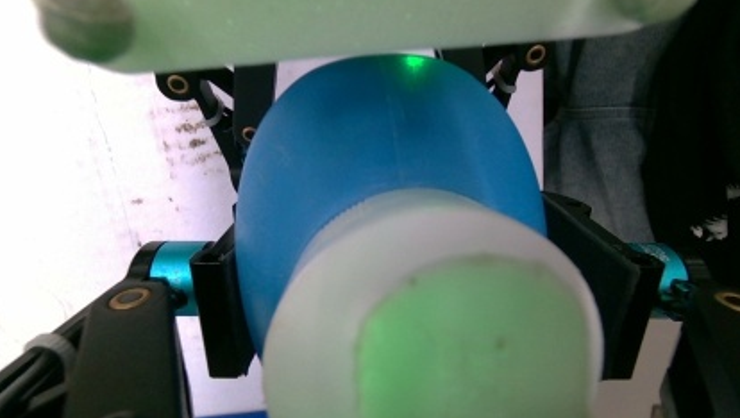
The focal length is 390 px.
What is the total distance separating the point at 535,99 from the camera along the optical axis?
0.870 ft

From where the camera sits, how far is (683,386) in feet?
0.219

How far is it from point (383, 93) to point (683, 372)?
0.245 ft

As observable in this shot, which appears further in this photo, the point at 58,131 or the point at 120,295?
the point at 58,131

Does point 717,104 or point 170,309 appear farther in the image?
point 717,104

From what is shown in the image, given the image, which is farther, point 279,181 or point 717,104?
point 717,104

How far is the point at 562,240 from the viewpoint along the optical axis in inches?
3.79

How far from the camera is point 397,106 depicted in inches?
3.02

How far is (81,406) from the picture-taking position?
0.159ft

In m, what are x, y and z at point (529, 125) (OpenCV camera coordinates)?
(0.112, -0.058, 0.270)

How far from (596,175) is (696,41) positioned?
0.136 metres

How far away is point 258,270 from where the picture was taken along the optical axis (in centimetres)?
7.8

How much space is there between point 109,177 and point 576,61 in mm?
423

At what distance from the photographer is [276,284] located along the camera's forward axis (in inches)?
2.93

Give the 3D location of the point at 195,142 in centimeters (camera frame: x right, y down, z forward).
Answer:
(-11.8, -4.6, 26.3)

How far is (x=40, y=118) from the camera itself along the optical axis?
257mm

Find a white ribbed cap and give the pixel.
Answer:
(435, 308)
